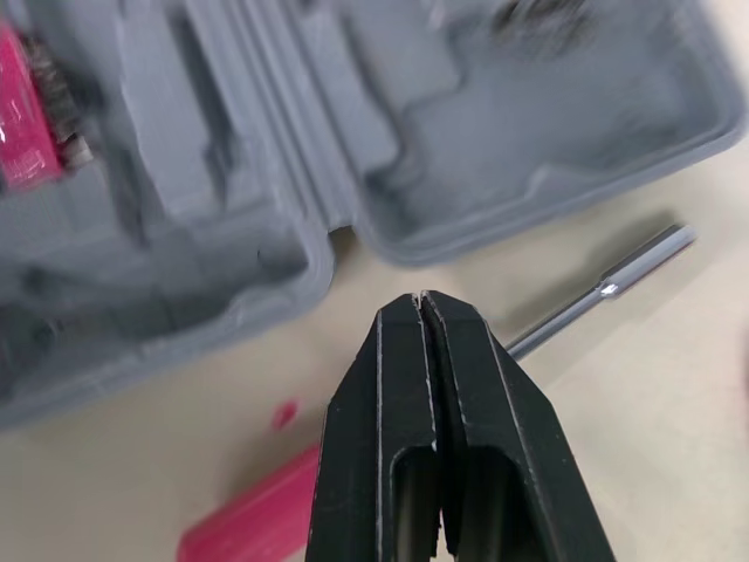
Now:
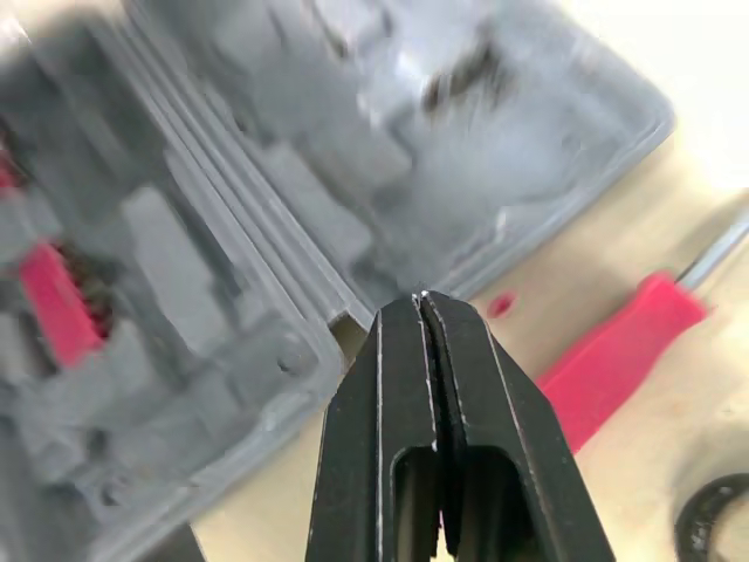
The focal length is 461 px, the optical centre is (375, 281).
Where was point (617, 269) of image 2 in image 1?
hidden
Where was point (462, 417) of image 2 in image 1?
on the gripper
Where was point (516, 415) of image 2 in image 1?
on the gripper
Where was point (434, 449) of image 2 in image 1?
on the gripper
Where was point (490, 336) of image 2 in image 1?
on the gripper
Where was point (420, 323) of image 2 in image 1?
on the gripper
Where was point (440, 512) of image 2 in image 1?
on the gripper
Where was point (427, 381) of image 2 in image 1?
on the gripper
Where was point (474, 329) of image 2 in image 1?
on the gripper
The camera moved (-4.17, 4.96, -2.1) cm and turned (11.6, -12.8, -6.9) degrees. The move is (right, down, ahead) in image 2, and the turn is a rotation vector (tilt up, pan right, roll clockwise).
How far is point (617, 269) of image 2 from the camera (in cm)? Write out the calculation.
Match in image 1: hidden, so can't triangulate
Depth by eye ≈ 14.9 cm
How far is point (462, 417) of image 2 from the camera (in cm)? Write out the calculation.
Match in image 1: it moves with the camera, so can't triangulate
Depth by eye ≈ 5.9 cm
